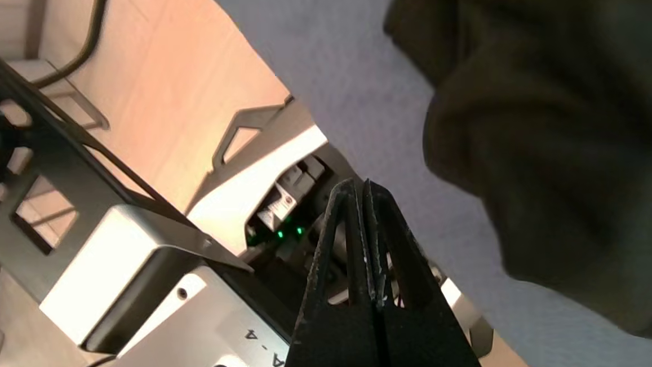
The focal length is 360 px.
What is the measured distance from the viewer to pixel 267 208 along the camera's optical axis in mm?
674

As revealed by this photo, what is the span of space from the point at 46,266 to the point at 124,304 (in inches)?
3.10

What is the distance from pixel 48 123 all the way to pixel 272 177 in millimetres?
346

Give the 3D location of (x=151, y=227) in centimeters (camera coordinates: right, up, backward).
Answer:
(-14.6, -3.7, -30.5)

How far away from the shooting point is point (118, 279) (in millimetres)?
311

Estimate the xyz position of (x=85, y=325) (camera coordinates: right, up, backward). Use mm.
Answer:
(-215, -127, -323)

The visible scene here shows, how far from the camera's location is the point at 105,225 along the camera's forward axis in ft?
1.008

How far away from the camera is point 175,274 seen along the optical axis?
307mm

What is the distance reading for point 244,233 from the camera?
69.1 cm

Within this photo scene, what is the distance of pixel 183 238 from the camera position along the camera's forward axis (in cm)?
31.9

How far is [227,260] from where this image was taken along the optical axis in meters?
0.338

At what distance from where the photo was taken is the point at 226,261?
1.101 feet

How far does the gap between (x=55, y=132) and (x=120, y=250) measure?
0.112m

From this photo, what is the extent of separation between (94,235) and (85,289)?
0.052 metres

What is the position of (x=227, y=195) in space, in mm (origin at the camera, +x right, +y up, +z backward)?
(-187, -22, -693)

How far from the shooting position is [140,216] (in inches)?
12.03

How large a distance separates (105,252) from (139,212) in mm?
46
